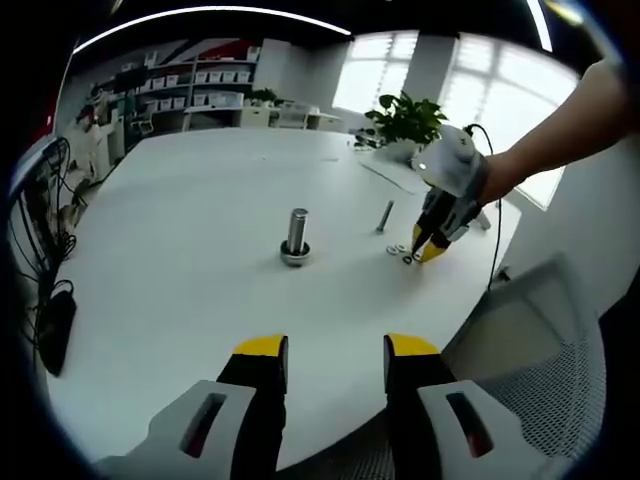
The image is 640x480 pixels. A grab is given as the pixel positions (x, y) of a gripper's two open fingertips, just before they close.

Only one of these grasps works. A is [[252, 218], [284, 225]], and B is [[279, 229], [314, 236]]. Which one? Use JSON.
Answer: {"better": "B", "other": "misses"}

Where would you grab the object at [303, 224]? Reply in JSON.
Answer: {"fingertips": [[278, 243], [315, 227]]}

